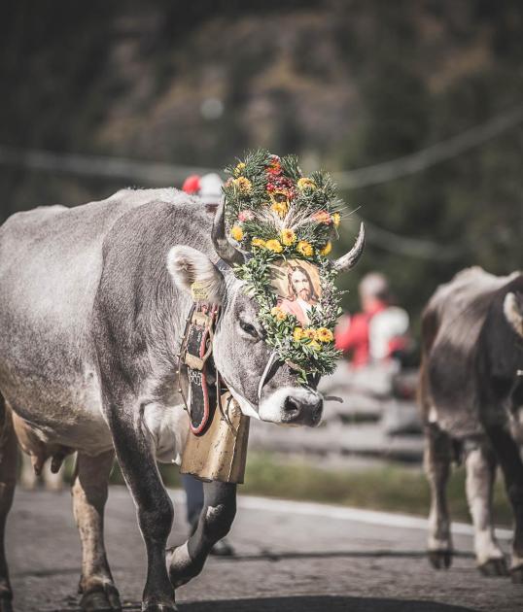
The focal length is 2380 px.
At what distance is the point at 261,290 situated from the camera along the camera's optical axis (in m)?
11.1

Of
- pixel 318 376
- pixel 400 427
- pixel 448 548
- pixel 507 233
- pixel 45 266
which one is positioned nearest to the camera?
pixel 318 376

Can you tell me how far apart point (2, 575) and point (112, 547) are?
5.07m

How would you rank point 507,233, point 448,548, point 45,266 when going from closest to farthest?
point 45,266, point 448,548, point 507,233

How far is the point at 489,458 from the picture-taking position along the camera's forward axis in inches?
699

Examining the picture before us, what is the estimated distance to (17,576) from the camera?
15.2 meters

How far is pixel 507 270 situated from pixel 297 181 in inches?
2065

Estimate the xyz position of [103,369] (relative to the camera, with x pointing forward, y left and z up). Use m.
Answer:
(12.16, 0.81, -0.33)

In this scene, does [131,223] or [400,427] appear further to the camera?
[400,427]

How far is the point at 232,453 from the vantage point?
11703mm

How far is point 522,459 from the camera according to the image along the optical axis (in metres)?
16.4

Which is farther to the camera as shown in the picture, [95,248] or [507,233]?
[507,233]

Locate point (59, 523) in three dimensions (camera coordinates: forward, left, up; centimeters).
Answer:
(2067, 175, -189)

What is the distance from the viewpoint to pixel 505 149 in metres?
78.6

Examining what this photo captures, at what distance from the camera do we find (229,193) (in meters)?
11.8

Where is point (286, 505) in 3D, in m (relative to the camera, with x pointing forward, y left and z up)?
(24.64, -0.26, -2.07)

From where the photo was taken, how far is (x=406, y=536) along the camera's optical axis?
19.9m

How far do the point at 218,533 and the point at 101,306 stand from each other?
1.40 meters

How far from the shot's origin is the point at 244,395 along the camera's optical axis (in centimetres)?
1122

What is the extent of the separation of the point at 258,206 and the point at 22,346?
218 centimetres

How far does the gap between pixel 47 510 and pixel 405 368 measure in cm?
1409

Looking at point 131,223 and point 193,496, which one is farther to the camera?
point 193,496

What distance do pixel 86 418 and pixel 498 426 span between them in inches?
167
